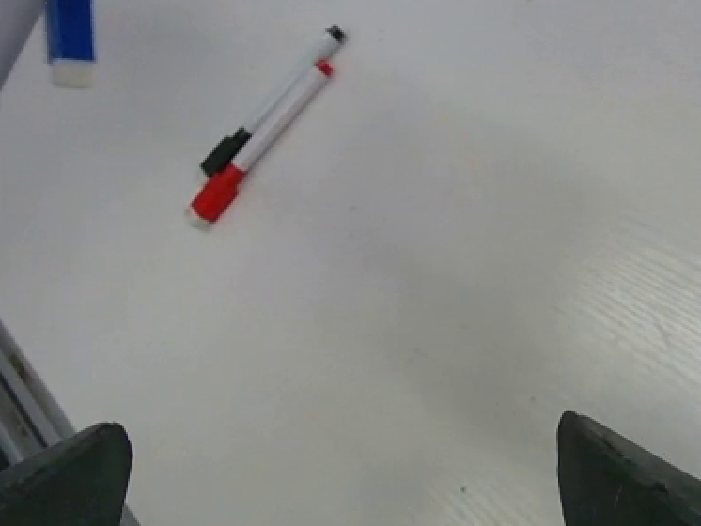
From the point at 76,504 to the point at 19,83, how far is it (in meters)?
0.544

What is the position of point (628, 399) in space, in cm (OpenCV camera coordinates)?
(9.8, 4.8, 25.6)

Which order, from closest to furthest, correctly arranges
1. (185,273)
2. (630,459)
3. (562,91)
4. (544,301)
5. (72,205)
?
1. (630,459)
2. (544,301)
3. (562,91)
4. (185,273)
5. (72,205)

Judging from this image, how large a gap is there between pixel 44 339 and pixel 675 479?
44.8cm

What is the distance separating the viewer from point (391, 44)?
372mm

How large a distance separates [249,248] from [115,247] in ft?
0.374

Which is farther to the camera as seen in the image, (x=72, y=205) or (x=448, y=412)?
(x=72, y=205)

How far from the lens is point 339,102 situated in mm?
382

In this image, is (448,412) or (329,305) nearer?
(448,412)

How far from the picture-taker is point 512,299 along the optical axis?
294 millimetres

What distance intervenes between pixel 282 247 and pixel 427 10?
13.3cm

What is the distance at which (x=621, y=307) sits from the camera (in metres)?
0.268

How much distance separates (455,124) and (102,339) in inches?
9.68

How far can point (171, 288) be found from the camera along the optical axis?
0.417 m

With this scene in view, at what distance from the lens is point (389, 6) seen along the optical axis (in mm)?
381

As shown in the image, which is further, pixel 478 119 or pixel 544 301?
pixel 478 119

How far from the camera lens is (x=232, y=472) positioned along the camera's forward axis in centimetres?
35.4

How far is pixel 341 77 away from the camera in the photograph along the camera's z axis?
1.269 ft

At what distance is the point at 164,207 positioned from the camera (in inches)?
17.36

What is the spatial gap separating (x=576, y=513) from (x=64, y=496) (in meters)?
0.088

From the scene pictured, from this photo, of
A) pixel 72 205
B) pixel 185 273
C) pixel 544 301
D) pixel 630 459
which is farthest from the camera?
pixel 72 205

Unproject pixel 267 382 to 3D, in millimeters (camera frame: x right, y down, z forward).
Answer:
(-40, 58, 356)

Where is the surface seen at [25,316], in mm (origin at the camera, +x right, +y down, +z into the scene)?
(-216, 36, 495)
